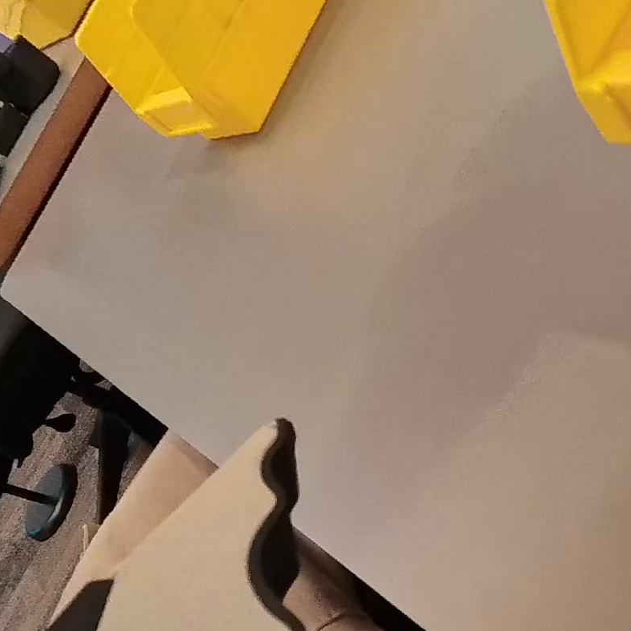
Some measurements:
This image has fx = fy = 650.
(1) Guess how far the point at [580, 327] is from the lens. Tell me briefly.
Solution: Looking through the camera, the point at [580, 327] is about 23.8 centimetres away.
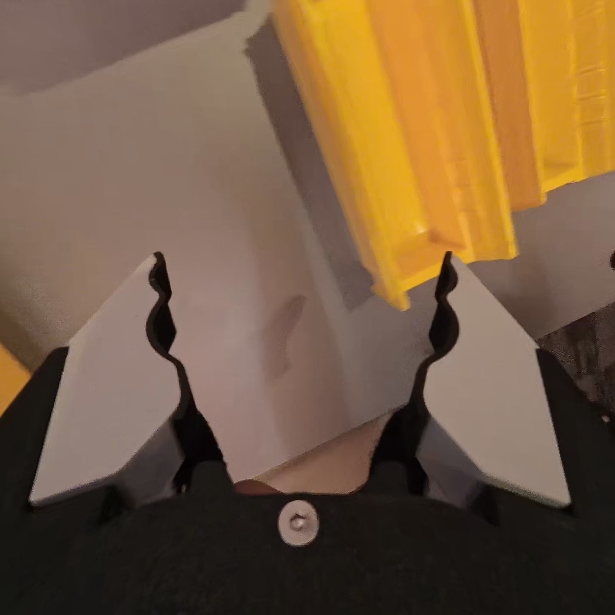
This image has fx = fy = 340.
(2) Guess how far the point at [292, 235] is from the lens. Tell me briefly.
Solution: Looking through the camera, the point at [292, 235] is about 37.0 centimetres away.
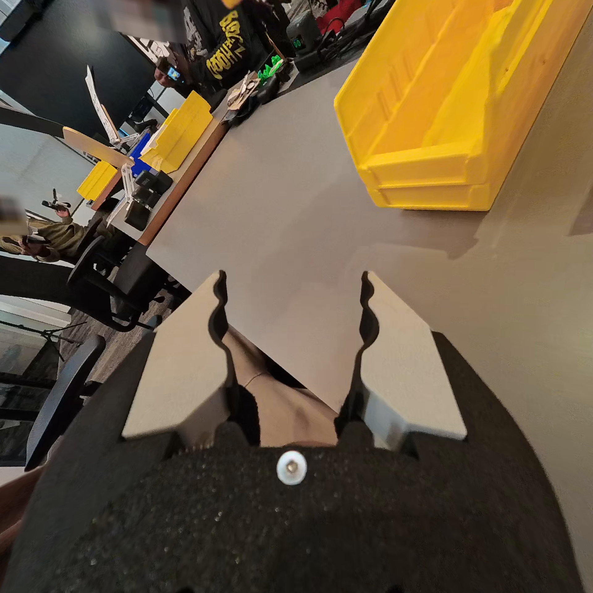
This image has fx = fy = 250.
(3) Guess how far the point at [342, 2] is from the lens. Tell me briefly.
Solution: Looking through the camera, the point at [342, 2] is about 192.4 centimetres away.
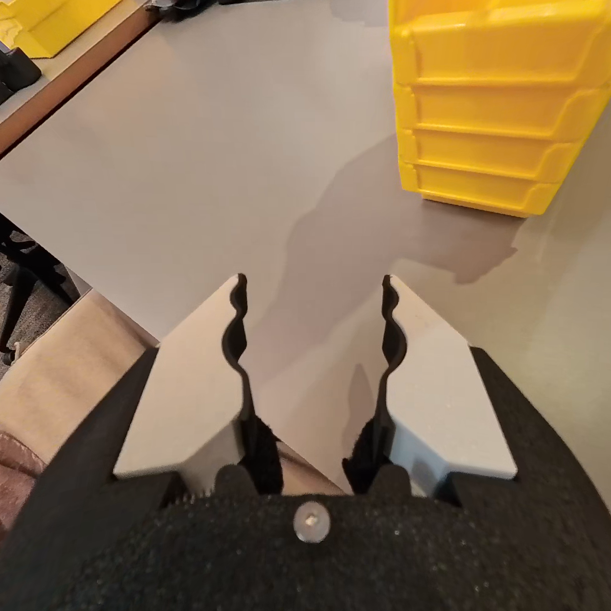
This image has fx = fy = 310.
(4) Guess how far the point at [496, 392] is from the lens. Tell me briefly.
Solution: Looking through the camera, the point at [496, 392] is about 7.5 centimetres away.
